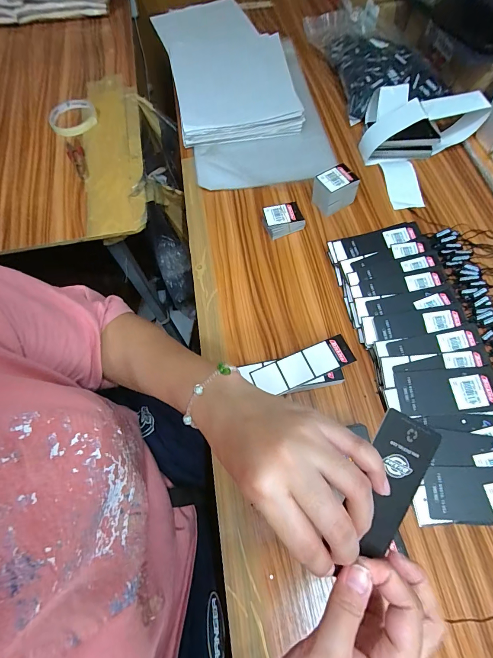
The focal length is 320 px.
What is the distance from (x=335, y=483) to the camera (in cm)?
16.9

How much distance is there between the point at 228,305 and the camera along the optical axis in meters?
0.42

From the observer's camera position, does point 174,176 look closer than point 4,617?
No

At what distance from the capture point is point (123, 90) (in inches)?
24.93

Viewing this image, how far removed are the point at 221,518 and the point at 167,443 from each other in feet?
0.49

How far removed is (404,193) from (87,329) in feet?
1.62

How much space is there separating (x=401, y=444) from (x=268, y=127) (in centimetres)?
55.5

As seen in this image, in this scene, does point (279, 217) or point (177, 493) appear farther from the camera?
point (279, 217)

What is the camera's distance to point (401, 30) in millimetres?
639

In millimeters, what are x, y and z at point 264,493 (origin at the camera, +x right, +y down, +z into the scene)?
(10, 86, 166)

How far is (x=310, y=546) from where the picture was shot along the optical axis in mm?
166

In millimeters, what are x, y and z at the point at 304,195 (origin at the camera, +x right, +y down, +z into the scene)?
(92, -212, 499)

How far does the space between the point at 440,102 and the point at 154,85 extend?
1.02 m

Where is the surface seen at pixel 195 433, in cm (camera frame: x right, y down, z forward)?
(-7.2, 14.7, 44.9)

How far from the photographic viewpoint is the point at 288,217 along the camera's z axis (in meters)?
0.46

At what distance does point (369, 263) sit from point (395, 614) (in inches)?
14.01

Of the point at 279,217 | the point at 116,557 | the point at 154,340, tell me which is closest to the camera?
the point at 116,557

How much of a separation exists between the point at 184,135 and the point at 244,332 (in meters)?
0.37

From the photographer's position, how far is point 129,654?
0.21 metres

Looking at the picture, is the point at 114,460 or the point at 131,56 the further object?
the point at 131,56

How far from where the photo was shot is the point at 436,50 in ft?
1.88

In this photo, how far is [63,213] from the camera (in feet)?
1.64

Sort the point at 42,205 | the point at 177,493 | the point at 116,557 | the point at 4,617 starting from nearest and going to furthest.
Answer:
the point at 4,617 → the point at 116,557 → the point at 177,493 → the point at 42,205
